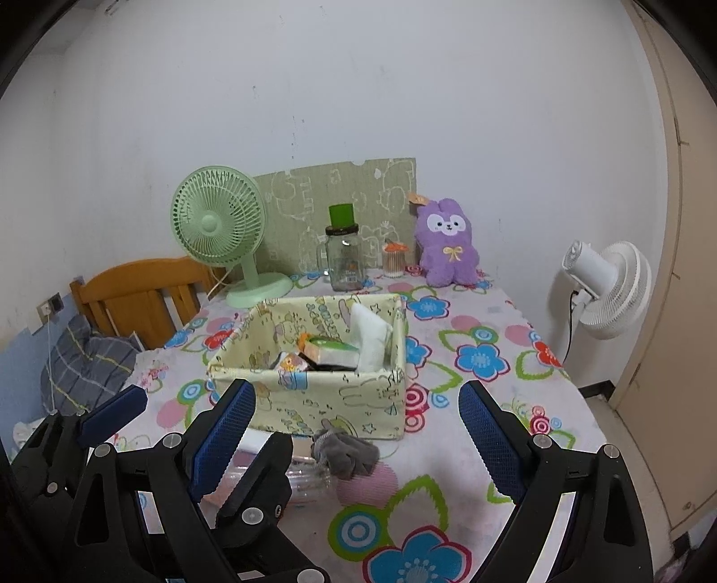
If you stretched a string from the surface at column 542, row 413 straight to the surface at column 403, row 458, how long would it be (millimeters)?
173 mm.
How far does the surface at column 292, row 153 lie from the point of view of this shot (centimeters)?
60.3 cm.
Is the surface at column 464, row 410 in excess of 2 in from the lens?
Yes.
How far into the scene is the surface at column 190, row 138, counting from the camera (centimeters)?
57.0 cm.
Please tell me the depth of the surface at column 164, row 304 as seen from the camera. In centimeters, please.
81.2 cm.
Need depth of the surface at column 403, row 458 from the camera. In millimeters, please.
245 mm.
